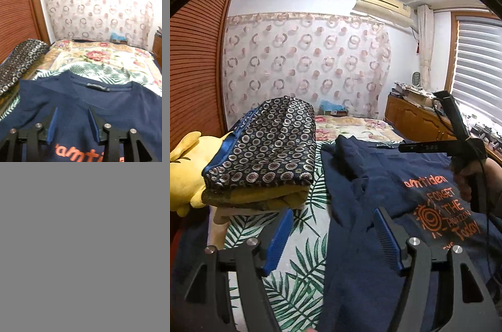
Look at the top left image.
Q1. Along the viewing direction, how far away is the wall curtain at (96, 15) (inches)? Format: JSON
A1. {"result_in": 54.6}

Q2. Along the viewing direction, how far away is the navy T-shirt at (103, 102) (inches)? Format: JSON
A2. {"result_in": 7.3}

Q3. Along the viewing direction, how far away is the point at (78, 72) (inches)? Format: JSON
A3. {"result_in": 24.4}

